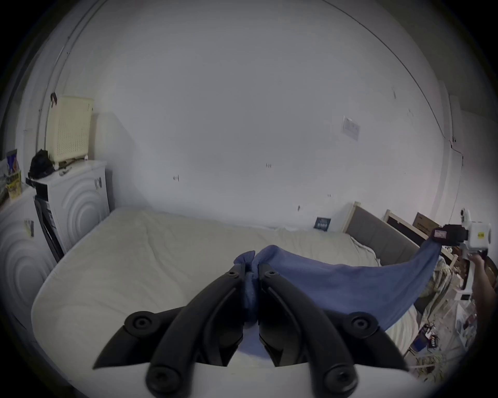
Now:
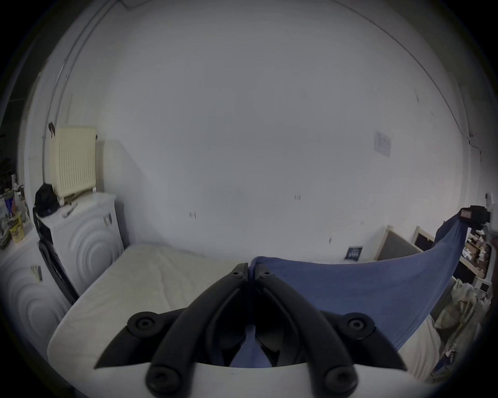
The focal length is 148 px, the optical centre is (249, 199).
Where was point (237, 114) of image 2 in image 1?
[221, 93]
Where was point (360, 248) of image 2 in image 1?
[329, 219]
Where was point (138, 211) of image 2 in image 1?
[125, 176]
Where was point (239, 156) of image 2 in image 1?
[220, 127]
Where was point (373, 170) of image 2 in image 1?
[340, 149]
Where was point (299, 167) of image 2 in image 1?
[271, 139]
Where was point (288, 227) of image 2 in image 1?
[259, 191]
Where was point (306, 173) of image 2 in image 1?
[277, 145]
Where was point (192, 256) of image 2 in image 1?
[173, 216]
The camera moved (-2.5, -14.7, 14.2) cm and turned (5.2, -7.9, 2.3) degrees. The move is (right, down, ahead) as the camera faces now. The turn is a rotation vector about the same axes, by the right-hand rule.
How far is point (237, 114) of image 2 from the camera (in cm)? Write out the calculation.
In image 1: (221, 93)
Lens distortion: too large to triangulate
Estimated depth ≈ 75.6 cm
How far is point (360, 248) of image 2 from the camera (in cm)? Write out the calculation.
In image 1: (329, 219)
Lens distortion: too large to triangulate
Estimated depth ≈ 99.6 cm
